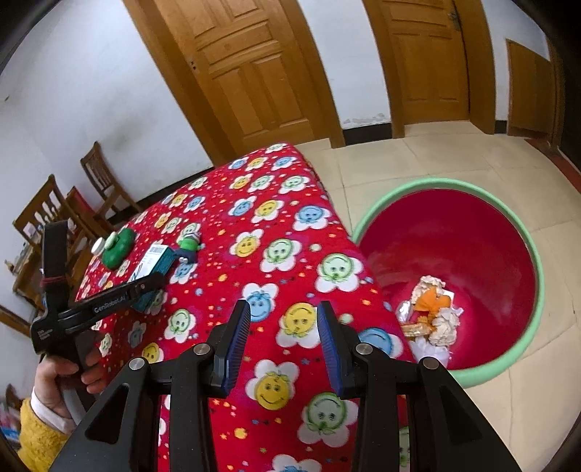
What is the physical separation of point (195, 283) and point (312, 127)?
1609 mm

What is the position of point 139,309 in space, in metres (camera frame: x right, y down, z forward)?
(-0.173, 0.072, 0.219)

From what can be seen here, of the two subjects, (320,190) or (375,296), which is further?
(320,190)

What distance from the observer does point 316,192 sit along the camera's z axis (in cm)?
25.7

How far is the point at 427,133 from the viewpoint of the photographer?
4.046 feet

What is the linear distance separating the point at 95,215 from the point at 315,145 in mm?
1889

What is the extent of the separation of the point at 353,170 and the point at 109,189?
2204 millimetres

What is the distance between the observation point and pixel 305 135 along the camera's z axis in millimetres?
1557

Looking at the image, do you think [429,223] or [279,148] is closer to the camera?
[429,223]

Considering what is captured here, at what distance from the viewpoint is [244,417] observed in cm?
12.4

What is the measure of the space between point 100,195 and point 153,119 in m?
1.153

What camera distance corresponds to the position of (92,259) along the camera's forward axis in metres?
0.423

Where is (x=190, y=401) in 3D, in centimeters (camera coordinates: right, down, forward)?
(-2.7, 4.4, 5.0)

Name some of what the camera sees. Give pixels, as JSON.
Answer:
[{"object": "yellow sleeve", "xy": [39, 432]}]

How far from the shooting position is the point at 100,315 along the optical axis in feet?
0.442

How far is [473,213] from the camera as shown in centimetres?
21.9

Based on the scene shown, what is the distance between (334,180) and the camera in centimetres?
120.1

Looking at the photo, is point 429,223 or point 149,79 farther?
point 149,79
